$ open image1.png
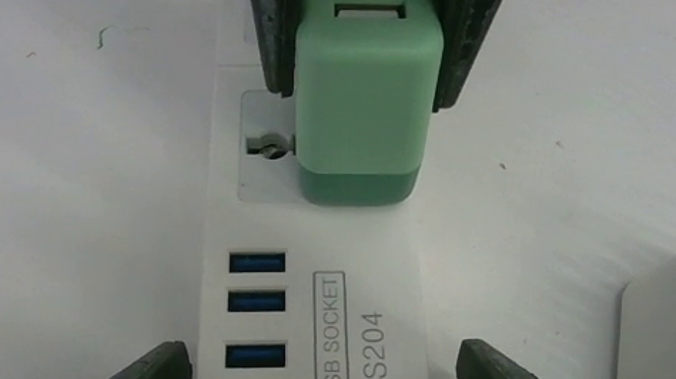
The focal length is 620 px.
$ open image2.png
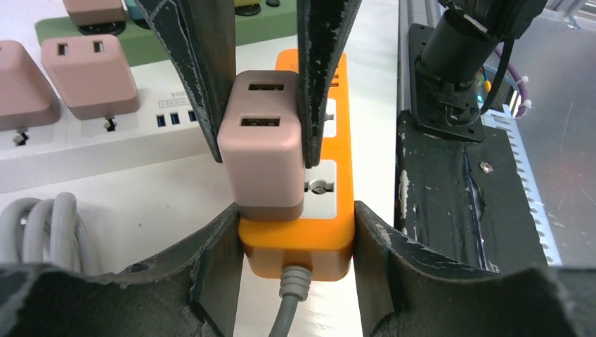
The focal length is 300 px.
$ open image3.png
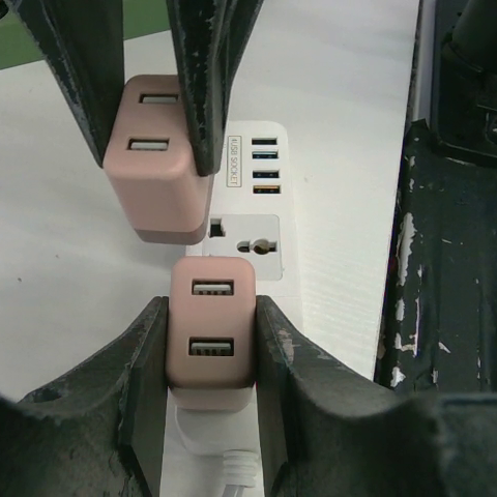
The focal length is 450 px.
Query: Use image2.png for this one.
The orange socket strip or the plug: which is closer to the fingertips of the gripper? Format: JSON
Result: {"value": "orange socket strip"}
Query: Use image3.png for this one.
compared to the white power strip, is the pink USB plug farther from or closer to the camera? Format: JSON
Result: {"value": "closer"}
